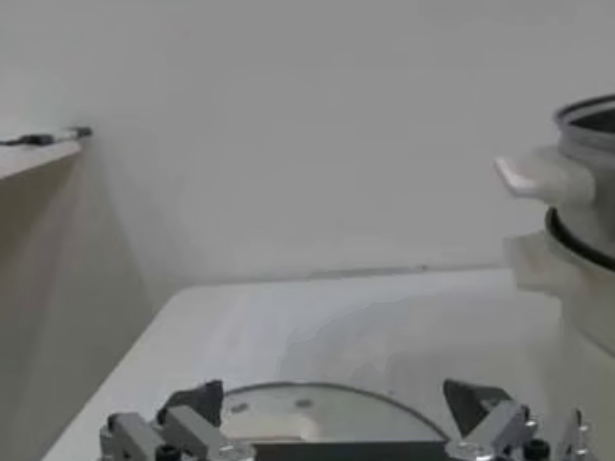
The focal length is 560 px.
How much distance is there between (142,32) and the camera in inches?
26.86

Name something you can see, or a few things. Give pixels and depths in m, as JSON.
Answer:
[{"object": "lid", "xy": [267, 402], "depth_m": 0.448}]

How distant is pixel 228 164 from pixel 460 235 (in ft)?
1.00

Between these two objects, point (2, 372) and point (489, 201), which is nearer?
point (489, 201)

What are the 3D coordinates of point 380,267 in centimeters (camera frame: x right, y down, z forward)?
(9.4, 4.8, 71.5)

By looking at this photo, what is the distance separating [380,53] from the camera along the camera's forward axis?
2.128ft

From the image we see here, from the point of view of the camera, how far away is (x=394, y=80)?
2.147 ft

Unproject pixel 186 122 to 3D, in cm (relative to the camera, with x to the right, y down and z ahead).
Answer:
(-15.2, -13.4, 70.3)

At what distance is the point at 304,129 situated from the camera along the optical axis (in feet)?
2.25

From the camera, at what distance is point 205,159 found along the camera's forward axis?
2.335 ft

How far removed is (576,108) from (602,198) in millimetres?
134

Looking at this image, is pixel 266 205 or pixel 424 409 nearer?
pixel 424 409

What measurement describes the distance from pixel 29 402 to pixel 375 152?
652mm

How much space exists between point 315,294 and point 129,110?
0.33 meters

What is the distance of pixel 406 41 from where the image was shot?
641mm

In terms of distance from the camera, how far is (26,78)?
0.72 metres

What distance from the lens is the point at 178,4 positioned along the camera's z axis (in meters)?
0.67
